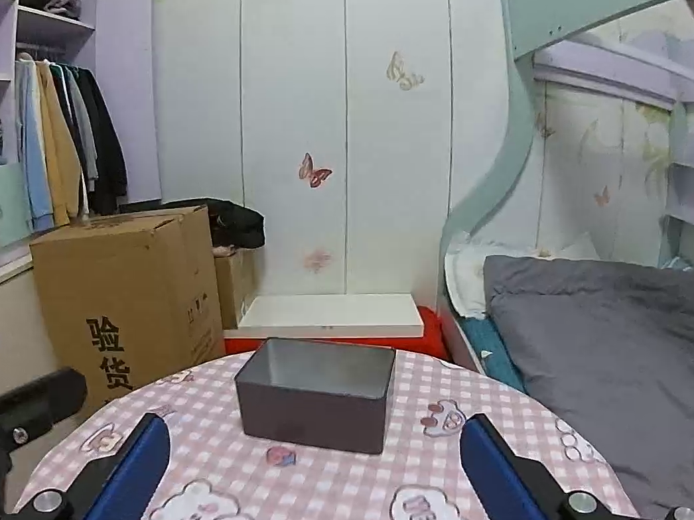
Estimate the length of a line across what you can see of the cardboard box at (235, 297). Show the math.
True span ≈ 26.2 cm
Opposite edges: (234, 249), (237, 326)
Span in the image = sqrt((237 - 234)^2 + (326 - 249)^2) = 77 px
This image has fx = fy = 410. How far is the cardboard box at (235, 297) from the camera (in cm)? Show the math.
Distance = focal length * true span / span in the image = 410 * 26.2 / 77 = 139.5 cm
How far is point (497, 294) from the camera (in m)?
1.207
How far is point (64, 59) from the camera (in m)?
1.244
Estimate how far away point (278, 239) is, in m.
1.584
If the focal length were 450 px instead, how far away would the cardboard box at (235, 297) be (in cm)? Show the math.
Distance = focal length * true span / span in the image = 450 * 26.2 / 77 = 153.1 cm
